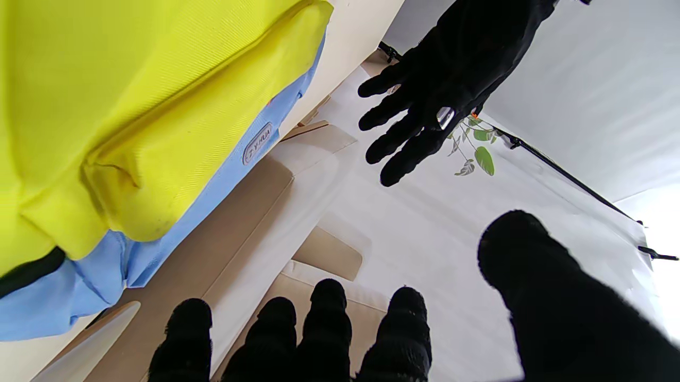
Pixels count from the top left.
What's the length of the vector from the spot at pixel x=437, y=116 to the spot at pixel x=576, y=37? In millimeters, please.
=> 896 mm
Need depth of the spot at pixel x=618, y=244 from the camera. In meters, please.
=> 0.854 m
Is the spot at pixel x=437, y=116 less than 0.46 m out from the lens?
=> yes
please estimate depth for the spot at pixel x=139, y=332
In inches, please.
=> 17.1 in
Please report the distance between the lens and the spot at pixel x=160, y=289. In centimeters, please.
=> 46.1 cm
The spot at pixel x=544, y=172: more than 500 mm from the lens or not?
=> yes
